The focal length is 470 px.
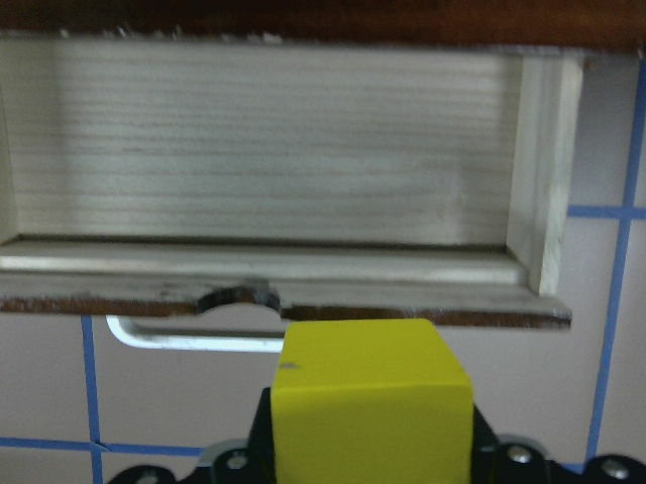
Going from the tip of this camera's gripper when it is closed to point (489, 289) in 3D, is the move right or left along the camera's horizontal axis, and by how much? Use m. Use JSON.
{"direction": "right", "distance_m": 0.072}

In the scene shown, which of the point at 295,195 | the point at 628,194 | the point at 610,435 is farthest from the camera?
the point at 610,435

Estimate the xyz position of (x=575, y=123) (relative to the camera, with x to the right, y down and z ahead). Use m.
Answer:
(0.119, -0.057, 0.222)

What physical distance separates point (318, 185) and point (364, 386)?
18.4 centimetres

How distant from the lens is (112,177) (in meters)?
0.286

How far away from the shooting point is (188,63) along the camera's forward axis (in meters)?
0.272

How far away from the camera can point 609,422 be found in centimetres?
43.9

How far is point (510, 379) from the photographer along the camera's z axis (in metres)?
0.434

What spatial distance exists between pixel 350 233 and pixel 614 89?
0.270 metres

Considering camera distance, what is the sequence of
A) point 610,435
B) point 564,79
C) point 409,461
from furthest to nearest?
1. point 610,435
2. point 564,79
3. point 409,461

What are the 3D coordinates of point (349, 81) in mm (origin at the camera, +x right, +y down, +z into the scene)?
(14, -94, 271)

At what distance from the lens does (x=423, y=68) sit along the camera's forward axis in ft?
0.877

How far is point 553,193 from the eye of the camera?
0.756ft

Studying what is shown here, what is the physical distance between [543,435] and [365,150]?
1.122ft

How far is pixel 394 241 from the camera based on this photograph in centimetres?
28.8

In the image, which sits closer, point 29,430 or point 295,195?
point 295,195

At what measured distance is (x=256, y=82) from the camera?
0.273 m

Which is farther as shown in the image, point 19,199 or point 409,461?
point 19,199

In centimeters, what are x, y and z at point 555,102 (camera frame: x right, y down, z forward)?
(11.1, -6.8, 22.6)

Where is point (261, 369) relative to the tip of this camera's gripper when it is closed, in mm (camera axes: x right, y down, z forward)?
(-72, 61, 279)

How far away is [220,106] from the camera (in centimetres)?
27.6

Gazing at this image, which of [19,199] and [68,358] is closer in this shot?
[19,199]

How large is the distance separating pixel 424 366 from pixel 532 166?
0.559 feet

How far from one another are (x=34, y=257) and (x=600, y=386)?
1.538ft

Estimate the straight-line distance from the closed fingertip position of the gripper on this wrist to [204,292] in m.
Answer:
0.112

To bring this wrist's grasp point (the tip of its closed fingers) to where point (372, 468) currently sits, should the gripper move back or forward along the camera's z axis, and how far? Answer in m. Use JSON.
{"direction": "back", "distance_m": 0.043}

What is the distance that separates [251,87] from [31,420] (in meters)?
0.405
